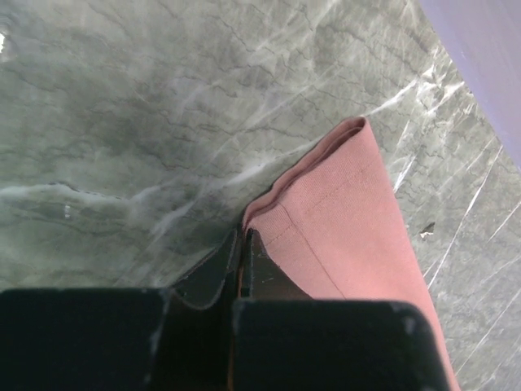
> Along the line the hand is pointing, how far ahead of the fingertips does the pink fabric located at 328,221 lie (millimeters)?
~23 millimetres
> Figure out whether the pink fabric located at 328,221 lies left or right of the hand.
right
